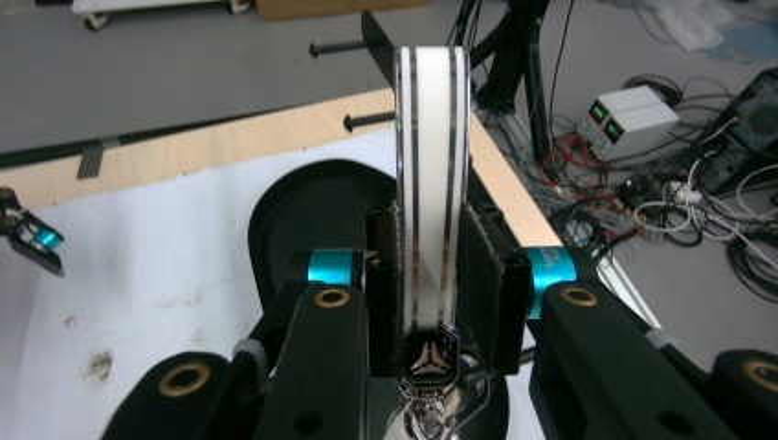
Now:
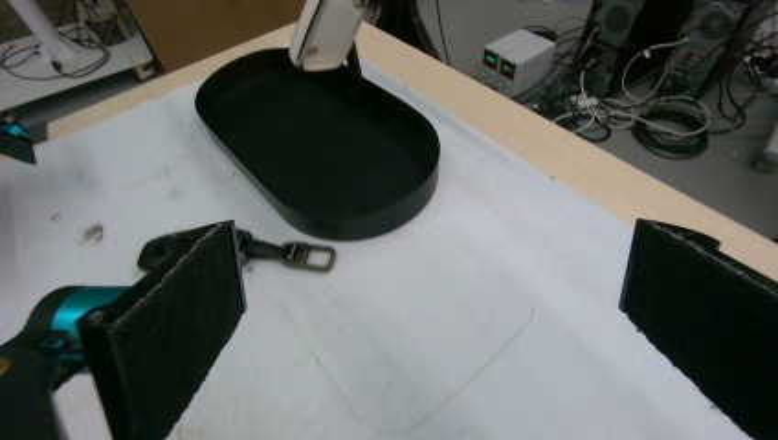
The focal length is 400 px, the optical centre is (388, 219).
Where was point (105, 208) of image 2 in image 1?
[123, 329]
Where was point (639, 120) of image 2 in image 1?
[740, 236]
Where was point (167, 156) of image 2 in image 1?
[205, 272]
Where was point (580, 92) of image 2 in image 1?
[686, 180]
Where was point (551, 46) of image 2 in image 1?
[673, 119]
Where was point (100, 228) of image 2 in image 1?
[108, 360]
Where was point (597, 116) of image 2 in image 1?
[693, 217]
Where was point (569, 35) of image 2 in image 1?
[698, 102]
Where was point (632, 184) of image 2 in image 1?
out of view
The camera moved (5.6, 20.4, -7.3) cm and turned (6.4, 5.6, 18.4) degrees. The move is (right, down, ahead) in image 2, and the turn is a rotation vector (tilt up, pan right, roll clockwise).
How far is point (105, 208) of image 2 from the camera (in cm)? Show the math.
In image 1: (123, 329)
Lens distortion: small
Without the rotation = (123, 329) rotated by (-6.4, -5.6, -18.4) degrees = (111, 484)
Parallax in y = 484 − 208 = 276 px
Pixels from centre = 484 − 219 = 265 px
Depth = (focal length × move down − pixels from centre × move ahead) / parallax = (400 × 20.4 − 265 × (-7.3)) / 276 = (8160 − (-1934.5)) / 276 = 10094.5 / 276 = 36.6 cm
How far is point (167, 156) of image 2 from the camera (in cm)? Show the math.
In image 1: (205, 272)
Lens distortion: small
Without the rotation = (205, 272) rotated by (-6.4, -5.6, -18.4) degrees = (186, 388)
Parallax in y = 388 − 156 = 232 px
Pixels from centre = 388 − 219 = 169 px
Depth = (focal length × move down − pixels from centre × move ahead) / parallax = (400 × 20.4 − 169 × (-7.3)) / 232 = (8160 − (-1233.7)) / 232 = 9393.7 / 232 = 40.5 cm
